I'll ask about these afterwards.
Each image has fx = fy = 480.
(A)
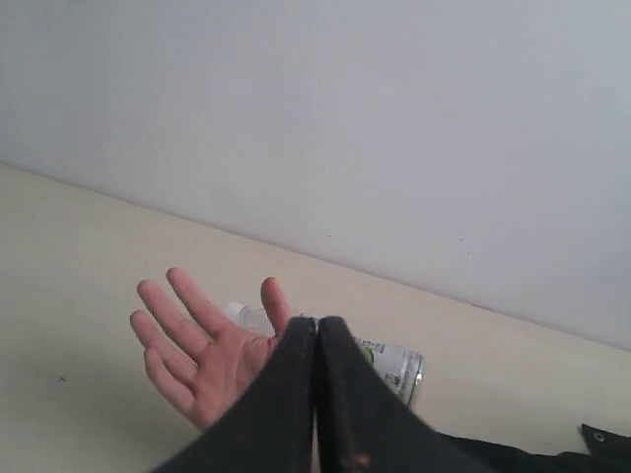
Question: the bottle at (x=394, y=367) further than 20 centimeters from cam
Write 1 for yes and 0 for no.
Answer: 1

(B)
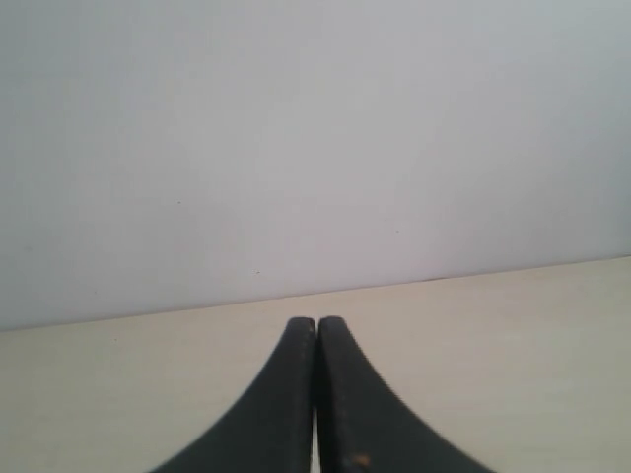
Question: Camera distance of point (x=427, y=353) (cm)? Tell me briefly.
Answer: Point (x=427, y=353) appears at a camera distance of 53.5 centimeters.

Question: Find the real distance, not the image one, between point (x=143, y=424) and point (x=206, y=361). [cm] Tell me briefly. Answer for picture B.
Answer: The vector from point (x=143, y=424) to point (x=206, y=361) has a length of 10.8 centimeters.

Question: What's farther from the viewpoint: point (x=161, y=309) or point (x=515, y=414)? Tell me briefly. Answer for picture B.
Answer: Checking point (x=161, y=309) against point (x=515, y=414), the farther from the camera turns out to be point (x=161, y=309).

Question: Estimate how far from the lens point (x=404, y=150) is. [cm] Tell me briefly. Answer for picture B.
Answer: From where the picture was taken, point (x=404, y=150) is about 63.0 centimeters away.

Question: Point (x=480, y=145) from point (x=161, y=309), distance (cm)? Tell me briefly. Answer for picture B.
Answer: The direct distance between point (x=480, y=145) and point (x=161, y=309) works out to 51.3 centimeters.

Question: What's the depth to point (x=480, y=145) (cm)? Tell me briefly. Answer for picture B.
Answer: Point (x=480, y=145) appears at a camera distance of 62.8 centimeters.

